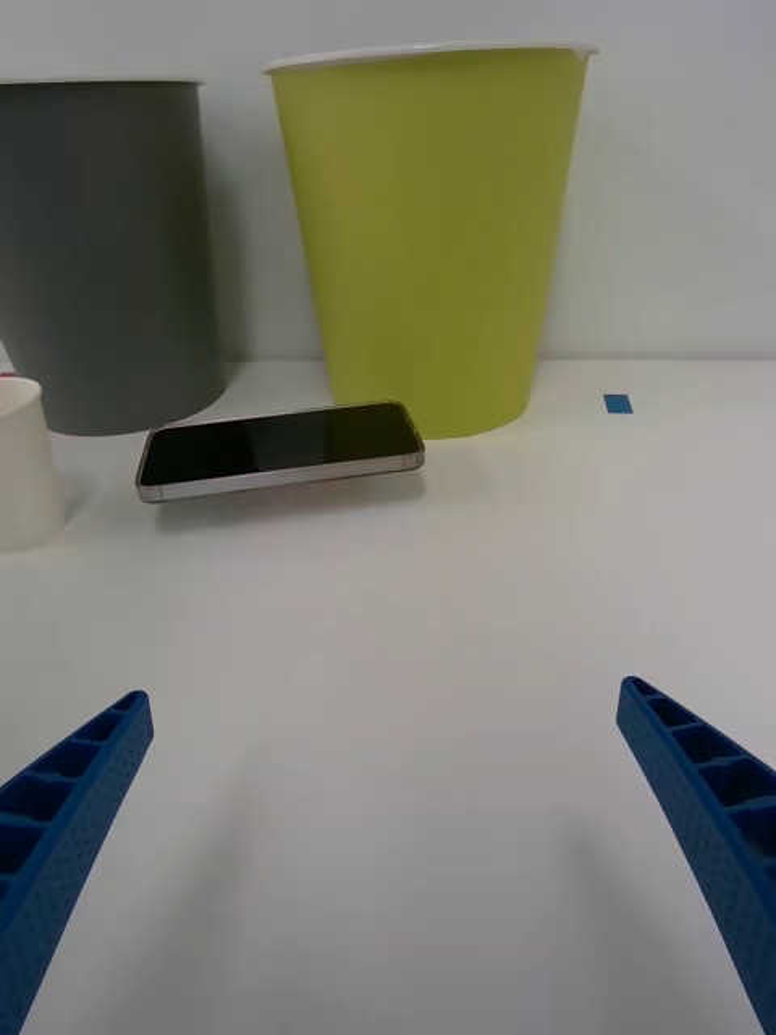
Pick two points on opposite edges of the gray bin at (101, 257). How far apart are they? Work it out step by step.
Real size ≈ 23.0 cm
Edges: (100, 82), (116, 434)
Apparent size = √((116 - 100)² + (434 - 82)²) = 352 px
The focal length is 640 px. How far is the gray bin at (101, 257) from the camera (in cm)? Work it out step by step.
Depth = focal length × real size / apparent size = 640 × 23.0 / 352 = 41.8 cm
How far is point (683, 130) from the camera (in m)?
0.476
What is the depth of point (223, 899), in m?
0.194
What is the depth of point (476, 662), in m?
0.273
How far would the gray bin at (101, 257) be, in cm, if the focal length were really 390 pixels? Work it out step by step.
Depth = focal length × real size / apparent size = 390 × 23.0 / 352 = 25.5 cm
